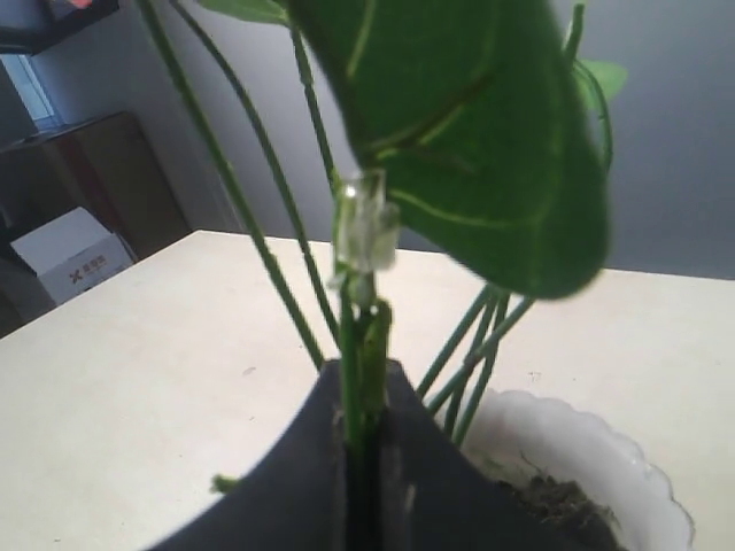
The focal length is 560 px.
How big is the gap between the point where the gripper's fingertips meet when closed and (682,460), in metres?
0.181

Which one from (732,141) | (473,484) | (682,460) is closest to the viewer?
(473,484)

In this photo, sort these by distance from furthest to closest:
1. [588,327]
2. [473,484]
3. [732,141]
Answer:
[732,141]
[588,327]
[473,484]

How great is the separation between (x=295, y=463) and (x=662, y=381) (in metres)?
0.249

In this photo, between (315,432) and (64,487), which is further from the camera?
(64,487)

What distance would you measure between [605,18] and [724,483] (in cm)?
49.0

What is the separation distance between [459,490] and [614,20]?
1.997 feet

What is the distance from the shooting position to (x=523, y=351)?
0.322 meters

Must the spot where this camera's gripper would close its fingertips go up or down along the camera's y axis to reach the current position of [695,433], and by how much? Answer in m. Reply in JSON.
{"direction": "down", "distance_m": 0.046}

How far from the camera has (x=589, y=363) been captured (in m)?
0.299

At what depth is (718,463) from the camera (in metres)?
0.228

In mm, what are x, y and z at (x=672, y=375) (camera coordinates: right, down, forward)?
(147, 60, 275)

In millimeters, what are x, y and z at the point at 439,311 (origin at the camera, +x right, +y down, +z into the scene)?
(50, 41, 385)

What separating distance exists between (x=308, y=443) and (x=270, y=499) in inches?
0.59

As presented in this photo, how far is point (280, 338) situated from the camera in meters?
0.414

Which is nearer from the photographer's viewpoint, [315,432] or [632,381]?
[315,432]

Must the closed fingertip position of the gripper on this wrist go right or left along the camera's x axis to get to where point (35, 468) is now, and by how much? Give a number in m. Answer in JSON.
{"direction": "left", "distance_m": 0.209}

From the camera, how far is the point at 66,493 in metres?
0.332

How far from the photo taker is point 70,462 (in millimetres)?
358

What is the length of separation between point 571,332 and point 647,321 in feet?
0.130

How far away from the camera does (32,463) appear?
368mm

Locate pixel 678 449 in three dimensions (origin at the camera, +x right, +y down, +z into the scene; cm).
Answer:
(13.0, 8.3, 23.9)

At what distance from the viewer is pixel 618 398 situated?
27.2 cm

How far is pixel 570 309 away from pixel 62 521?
0.311 m

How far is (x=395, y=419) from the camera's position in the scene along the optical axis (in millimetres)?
91

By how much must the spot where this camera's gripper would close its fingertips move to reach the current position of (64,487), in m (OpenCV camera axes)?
(-0.177, 0.108, 0.217)

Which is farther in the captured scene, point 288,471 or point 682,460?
point 682,460
